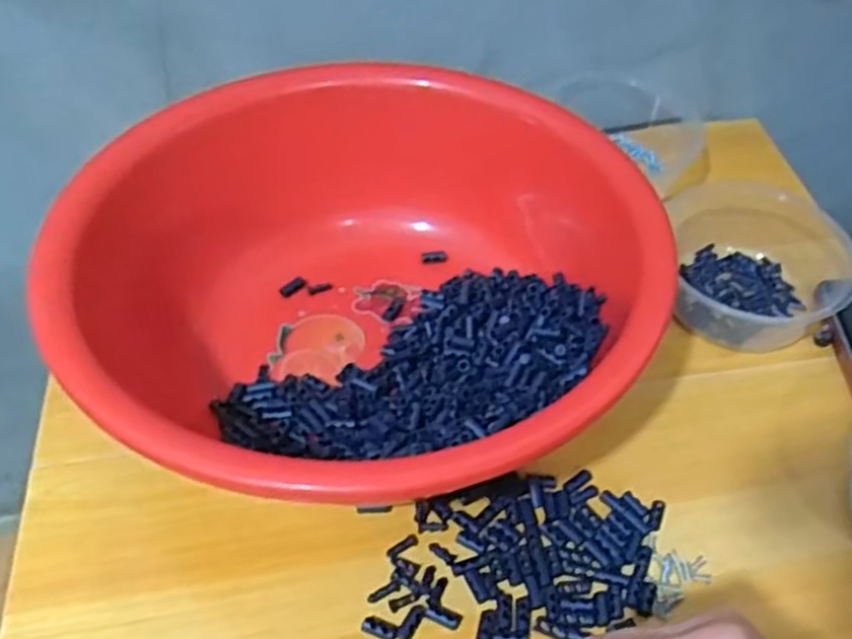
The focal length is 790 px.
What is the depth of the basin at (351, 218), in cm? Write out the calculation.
Edge pixels: (25, 283), (677, 283)
Real size ≈ 40.0 cm
Apparent size = 677 - 25 = 652 px
Depth = focal length * real size / apparent size = 790 * 40.0 / 652 = 48.5 cm
